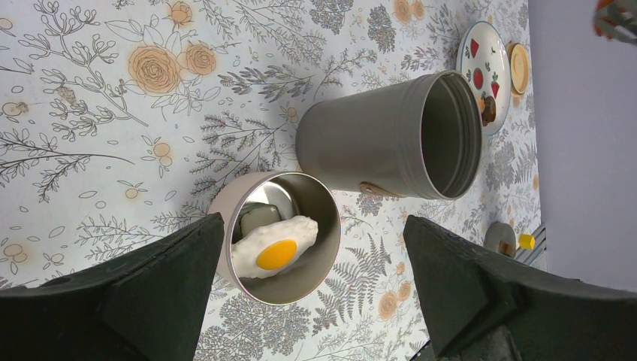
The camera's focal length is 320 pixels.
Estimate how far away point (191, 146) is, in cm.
28.5
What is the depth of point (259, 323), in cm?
33.5
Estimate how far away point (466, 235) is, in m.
0.607
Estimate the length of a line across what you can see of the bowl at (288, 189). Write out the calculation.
True span ~ 11.7 cm
Edge pixels: (267, 172), (287, 303)
Apparent span = sqrt((287 - 267)**2 + (303 - 172)**2) = 133 px
